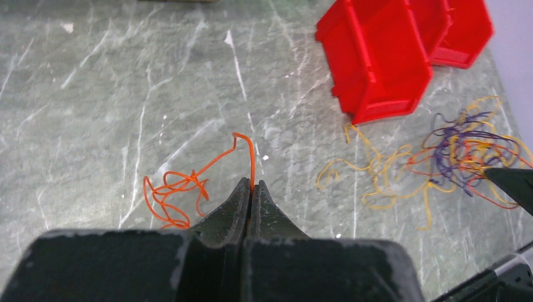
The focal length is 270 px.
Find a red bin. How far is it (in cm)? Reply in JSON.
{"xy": [387, 91], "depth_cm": 43.8}
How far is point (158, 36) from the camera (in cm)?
32.1
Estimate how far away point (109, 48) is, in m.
0.298
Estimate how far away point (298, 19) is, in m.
0.407
